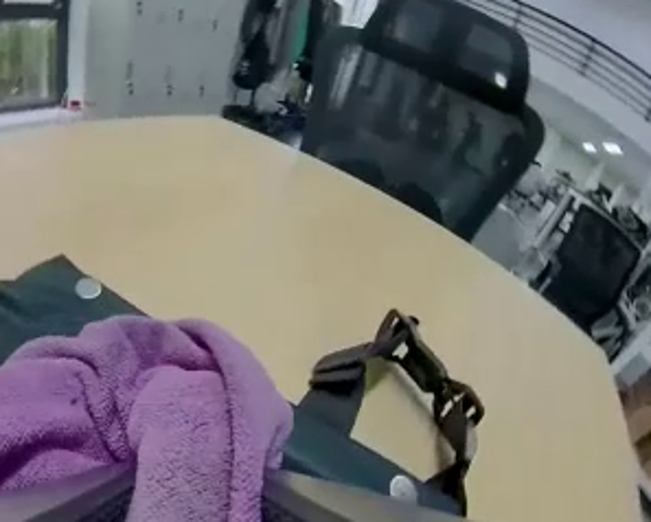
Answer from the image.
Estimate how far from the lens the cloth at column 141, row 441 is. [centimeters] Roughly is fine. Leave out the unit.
8
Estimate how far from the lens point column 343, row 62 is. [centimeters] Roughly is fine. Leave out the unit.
72
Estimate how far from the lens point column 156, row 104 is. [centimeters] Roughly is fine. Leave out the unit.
176
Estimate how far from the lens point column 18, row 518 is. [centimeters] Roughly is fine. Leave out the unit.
4
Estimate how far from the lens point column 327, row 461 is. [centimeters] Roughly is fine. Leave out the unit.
16
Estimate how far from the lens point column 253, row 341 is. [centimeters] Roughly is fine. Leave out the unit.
23
